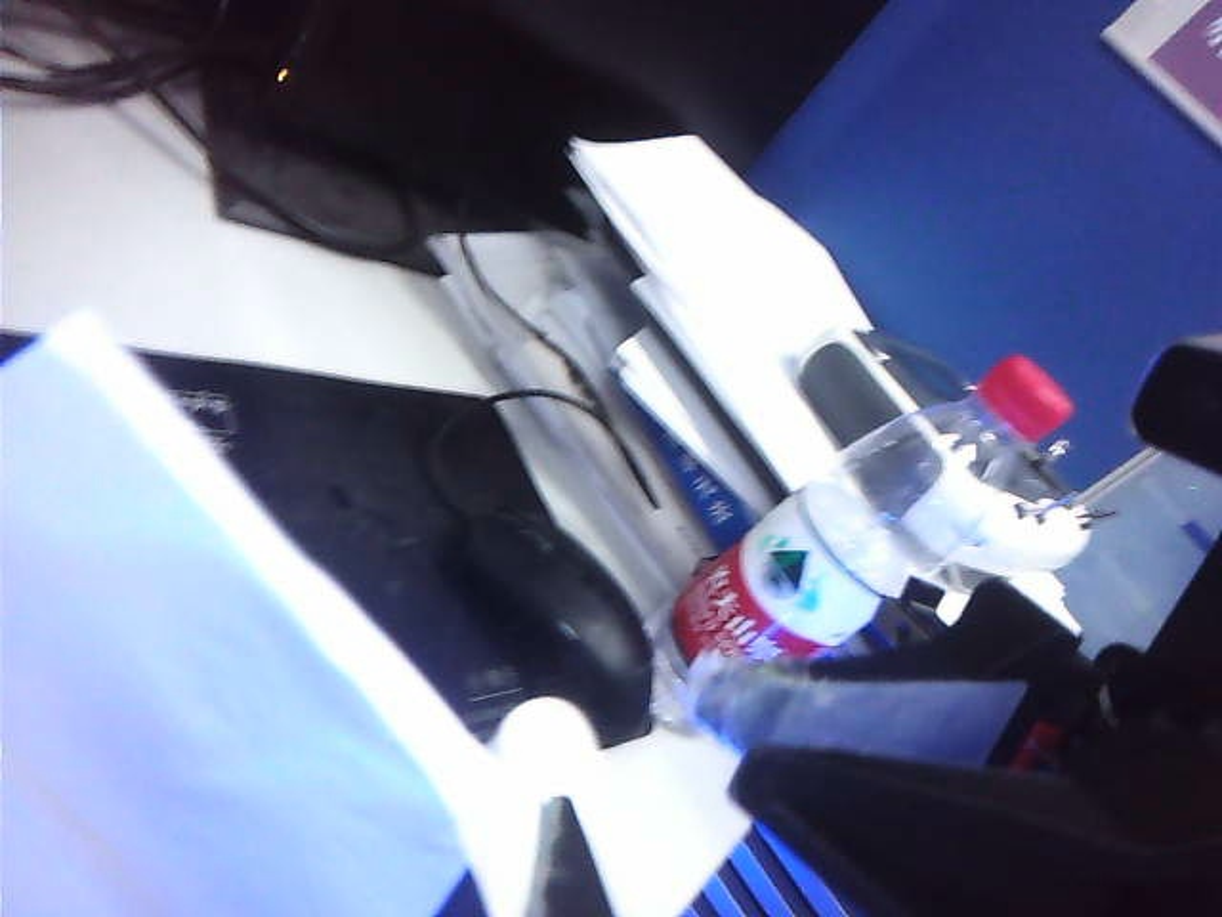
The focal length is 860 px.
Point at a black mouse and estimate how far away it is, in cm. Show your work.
Position in the image: (554, 610)
Endpoints: (491, 515), (638, 735)
Span in pixels = sqrt((638 - 491)^2 + (735 - 515)^2) = 265 px
Real span ≈ 11.9 cm
Distance = focal length * real span / span in pixels = 860 * 11.9 / 265 = 38.6 cm
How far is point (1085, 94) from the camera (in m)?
0.55
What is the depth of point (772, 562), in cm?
37.6
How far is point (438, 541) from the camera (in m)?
0.39
